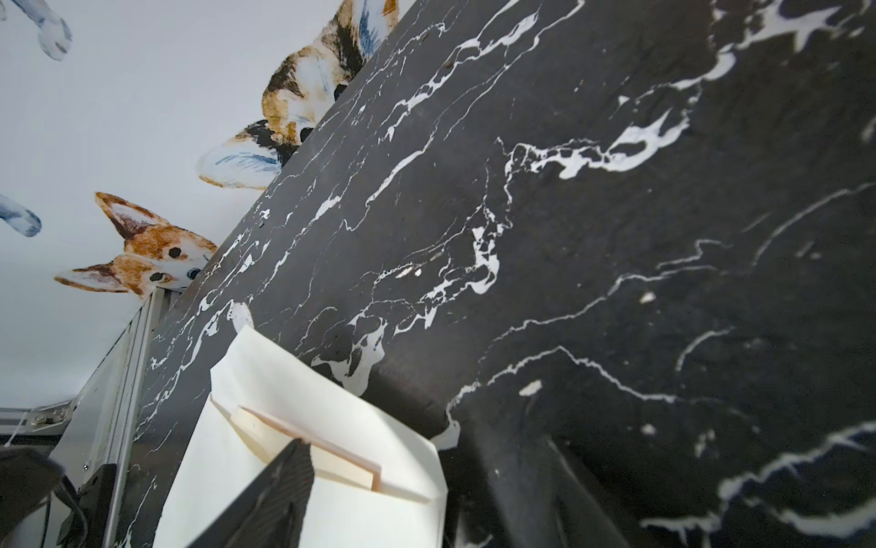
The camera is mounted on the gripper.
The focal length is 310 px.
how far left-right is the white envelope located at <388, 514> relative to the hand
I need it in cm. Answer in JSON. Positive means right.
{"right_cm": -1.5}
